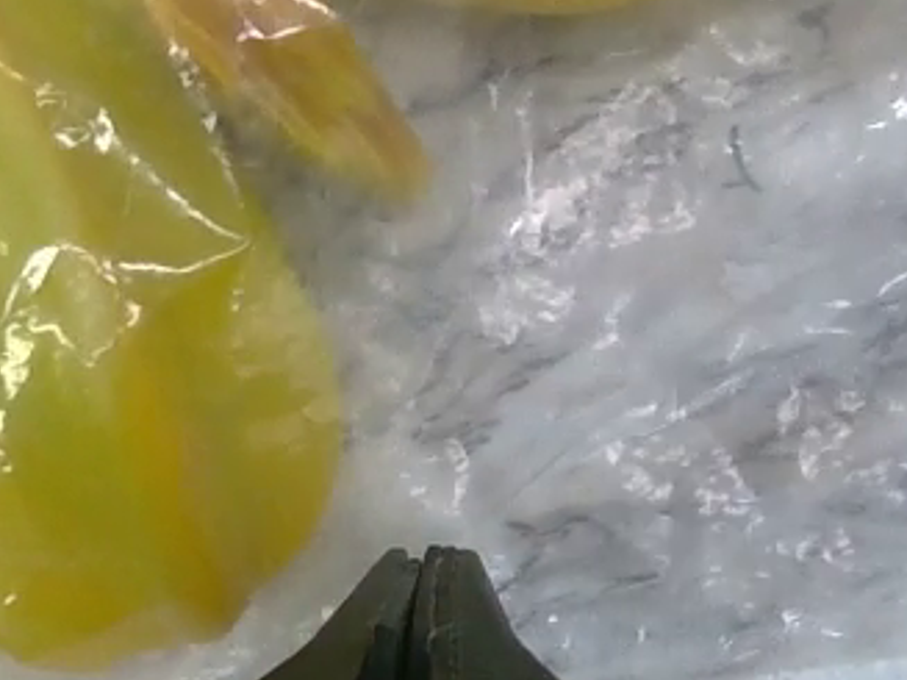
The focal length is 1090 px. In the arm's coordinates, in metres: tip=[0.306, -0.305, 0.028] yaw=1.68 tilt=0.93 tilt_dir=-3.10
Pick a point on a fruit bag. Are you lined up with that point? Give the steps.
Fruit bag: pixel (764, 201)
Where the gripper would land if lowered vertically: (418, 565)
Error right in the image: about 0.053 m
Error up in the image: about 0.056 m
Image right, in the arm's axes = (cos(yaw), sin(yaw)) = (cos(1.68), sin(1.68)) = (-0.109, 0.994)
Image up, in the arm's axes = (-sin(yaw), cos(yaw)) = (-0.994, -0.109)
Move = error right * image right + error up * image up = 0.053 * (-0.109, 0.994) + 0.056 * (-0.994, -0.109) = (-0.061, 0.047) m
Target = tip + move = (0.306, -0.305) + (-0.061, 0.047) = (0.245, -0.258) m
Length of the move = sqrt((-0.061)^2 + 0.047^2) = 0.077 m
Lined up (within 0.02 m)? 0.077 >= 0.02, so no
